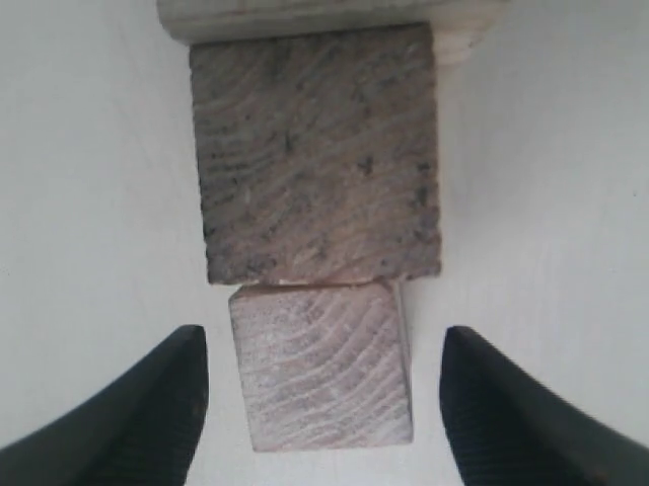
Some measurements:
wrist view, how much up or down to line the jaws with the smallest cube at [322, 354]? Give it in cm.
Up 0.6 cm.
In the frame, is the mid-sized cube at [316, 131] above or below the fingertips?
Above.
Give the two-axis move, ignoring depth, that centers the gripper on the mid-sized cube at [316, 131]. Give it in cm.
Left 0.1 cm, then up 5.5 cm.
